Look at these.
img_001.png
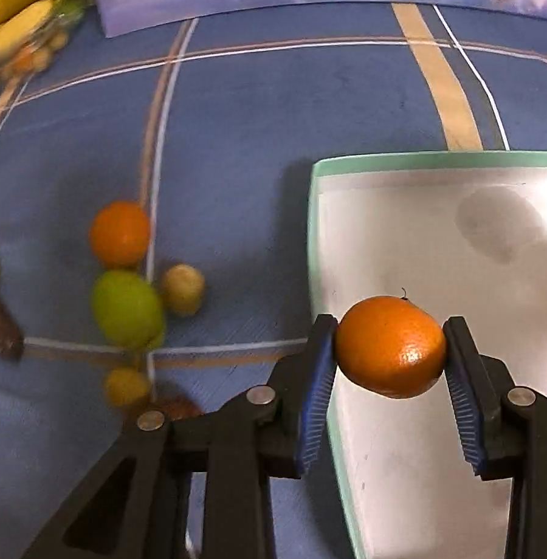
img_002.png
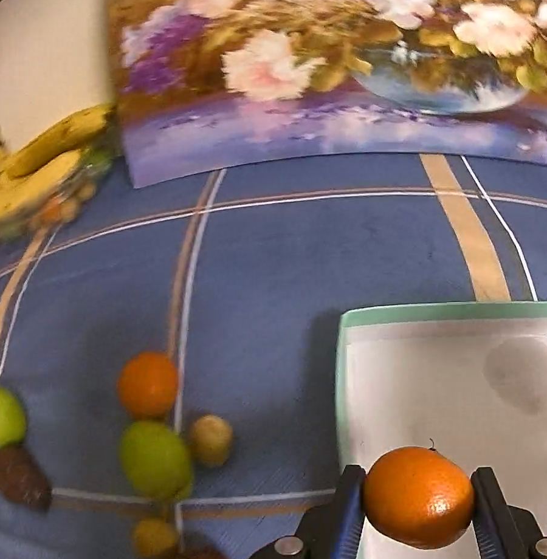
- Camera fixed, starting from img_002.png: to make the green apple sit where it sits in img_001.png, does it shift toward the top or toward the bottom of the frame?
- Toward the top
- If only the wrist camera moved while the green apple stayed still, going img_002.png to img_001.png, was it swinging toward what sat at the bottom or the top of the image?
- The bottom
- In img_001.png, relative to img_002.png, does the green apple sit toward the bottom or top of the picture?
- Top
